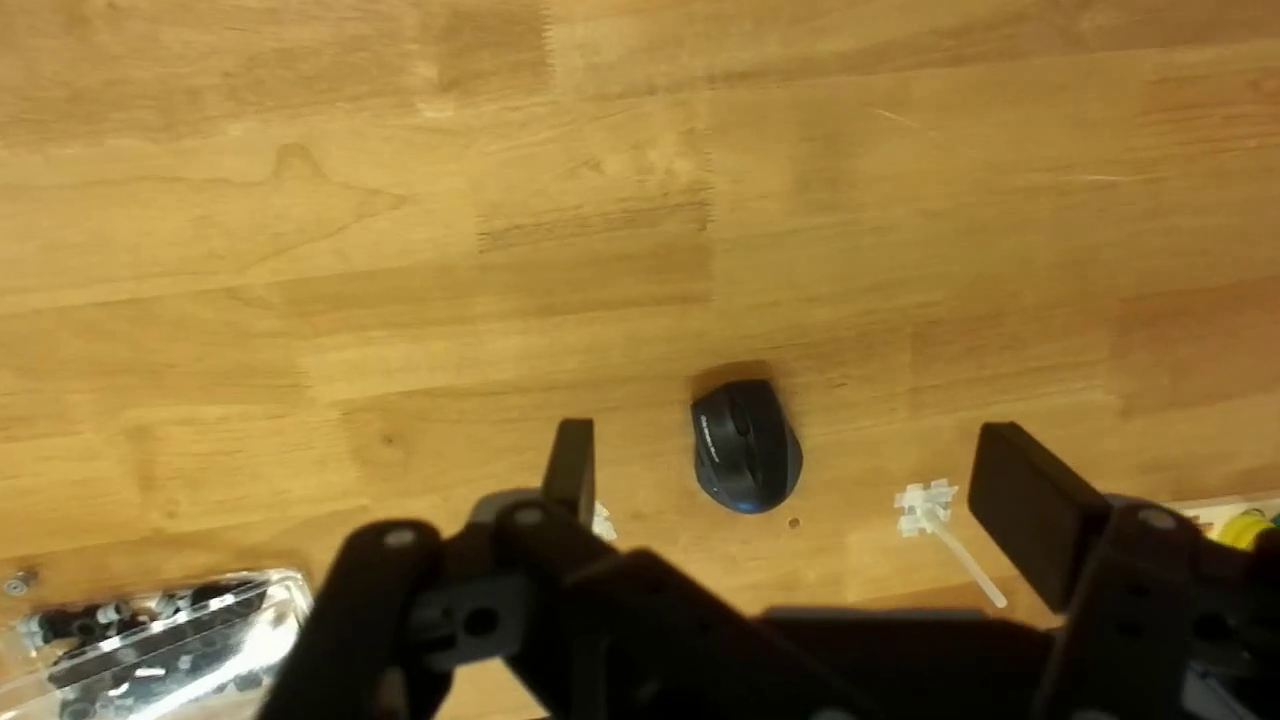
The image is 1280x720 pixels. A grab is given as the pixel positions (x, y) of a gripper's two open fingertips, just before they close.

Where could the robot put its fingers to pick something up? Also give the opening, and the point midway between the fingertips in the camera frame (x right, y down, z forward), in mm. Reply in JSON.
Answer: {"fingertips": [[680, 471], [799, 410]], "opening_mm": 88, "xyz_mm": [65, 52, 489]}

